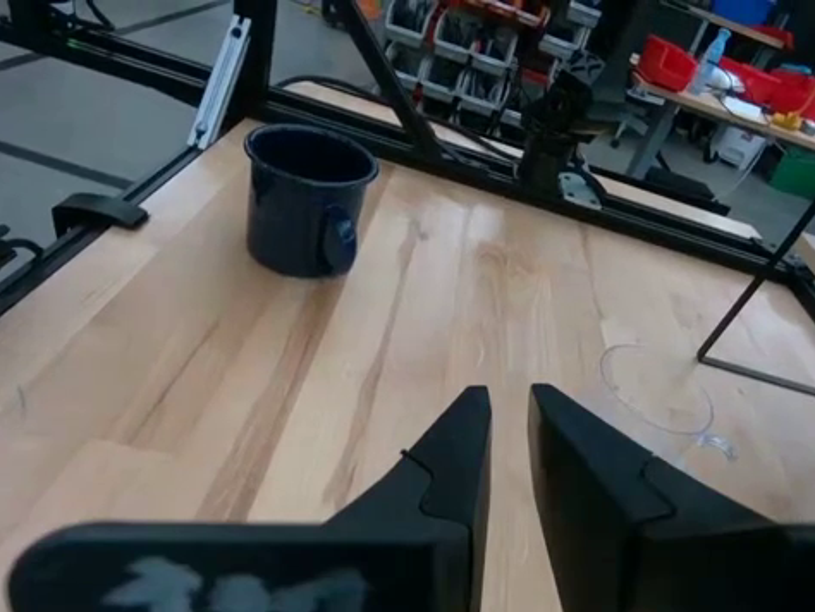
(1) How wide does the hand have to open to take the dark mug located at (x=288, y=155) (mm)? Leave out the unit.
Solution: 84
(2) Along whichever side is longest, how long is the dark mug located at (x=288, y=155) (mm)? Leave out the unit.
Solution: 124
